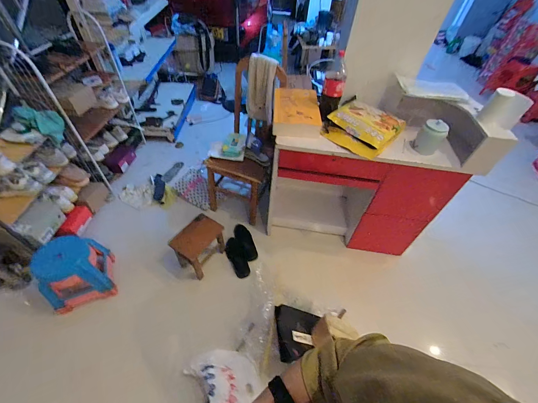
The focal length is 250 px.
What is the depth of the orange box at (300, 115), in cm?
131.0
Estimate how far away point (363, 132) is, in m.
1.18
